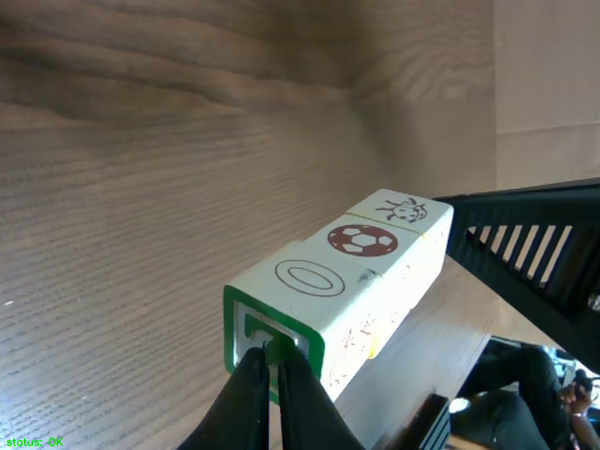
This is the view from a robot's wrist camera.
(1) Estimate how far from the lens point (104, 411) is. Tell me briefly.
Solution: In camera coordinates, point (104, 411) has a depth of 0.191 m.
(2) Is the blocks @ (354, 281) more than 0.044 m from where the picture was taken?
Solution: Yes.
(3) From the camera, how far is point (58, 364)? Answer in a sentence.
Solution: From the viewpoint of this photo, point (58, 364) is 0.173 m away.
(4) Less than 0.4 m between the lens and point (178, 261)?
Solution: Yes.
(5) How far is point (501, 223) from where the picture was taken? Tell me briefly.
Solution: Along the camera's viewing axis, point (501, 223) is 0.146 m out.
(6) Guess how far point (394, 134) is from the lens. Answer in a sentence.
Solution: Relative to the camera, point (394, 134) sits at a depth of 0.433 m.
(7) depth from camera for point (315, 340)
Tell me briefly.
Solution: The distance between the lens and point (315, 340) is 0.087 m.
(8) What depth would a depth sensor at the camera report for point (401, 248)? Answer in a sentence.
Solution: The distance from the camera to point (401, 248) comes out to 0.115 m.
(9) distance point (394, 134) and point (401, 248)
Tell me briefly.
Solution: The Euclidean distance from point (394, 134) to point (401, 248) measures 0.340 m.
